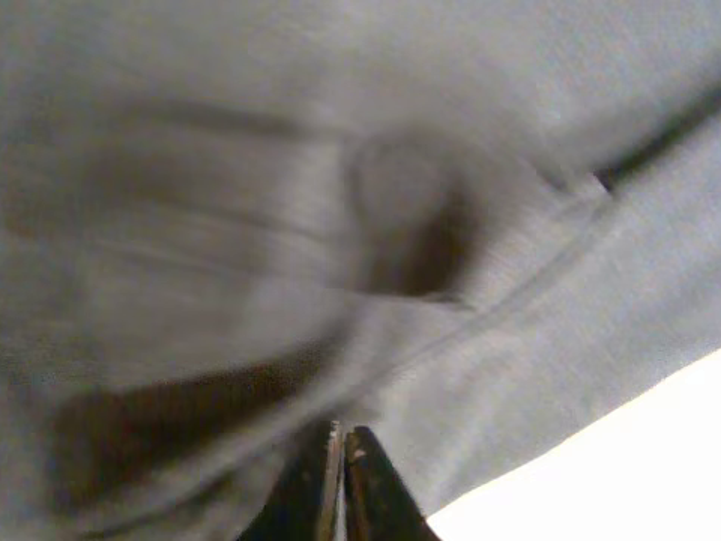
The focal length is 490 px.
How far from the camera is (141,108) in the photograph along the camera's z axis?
138 millimetres

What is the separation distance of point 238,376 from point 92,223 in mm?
68

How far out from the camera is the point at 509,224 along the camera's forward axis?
17.6cm

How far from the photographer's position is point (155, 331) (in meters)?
0.16

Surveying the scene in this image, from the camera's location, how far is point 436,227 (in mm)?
170

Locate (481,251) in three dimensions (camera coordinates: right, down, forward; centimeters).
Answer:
(4.3, -0.7, 17.7)

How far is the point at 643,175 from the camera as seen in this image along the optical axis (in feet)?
0.60

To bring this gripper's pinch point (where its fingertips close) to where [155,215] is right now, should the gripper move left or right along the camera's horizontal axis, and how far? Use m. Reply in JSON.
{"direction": "left", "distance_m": 0.059}

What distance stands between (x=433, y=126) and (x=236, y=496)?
5.98 inches

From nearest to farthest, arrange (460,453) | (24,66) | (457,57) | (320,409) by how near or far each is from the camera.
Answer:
(24,66)
(457,57)
(320,409)
(460,453)

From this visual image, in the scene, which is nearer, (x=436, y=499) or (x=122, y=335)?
(x=122, y=335)

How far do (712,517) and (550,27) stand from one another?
25.3cm

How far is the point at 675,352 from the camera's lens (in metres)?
0.21

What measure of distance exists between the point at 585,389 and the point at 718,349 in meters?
0.07

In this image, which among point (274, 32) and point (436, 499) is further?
point (436, 499)

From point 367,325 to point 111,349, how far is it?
86 millimetres

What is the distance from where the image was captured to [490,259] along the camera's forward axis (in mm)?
178

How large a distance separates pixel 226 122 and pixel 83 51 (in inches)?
1.64

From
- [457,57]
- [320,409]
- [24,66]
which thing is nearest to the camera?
[24,66]

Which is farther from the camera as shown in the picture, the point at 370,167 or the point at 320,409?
the point at 320,409

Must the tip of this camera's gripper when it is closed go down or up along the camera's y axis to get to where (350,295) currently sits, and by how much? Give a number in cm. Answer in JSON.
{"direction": "up", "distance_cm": 2.5}

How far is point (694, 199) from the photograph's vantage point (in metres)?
0.19

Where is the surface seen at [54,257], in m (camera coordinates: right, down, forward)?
(-0.093, -0.004, 0.144)

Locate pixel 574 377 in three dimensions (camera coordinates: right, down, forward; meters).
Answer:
(0.088, 0.044, 0.203)

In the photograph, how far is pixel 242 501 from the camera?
18.4 centimetres

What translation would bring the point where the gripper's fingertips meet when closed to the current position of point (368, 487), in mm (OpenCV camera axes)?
(5, -5, -29)

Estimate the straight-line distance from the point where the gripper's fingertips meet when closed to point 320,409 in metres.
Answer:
0.09
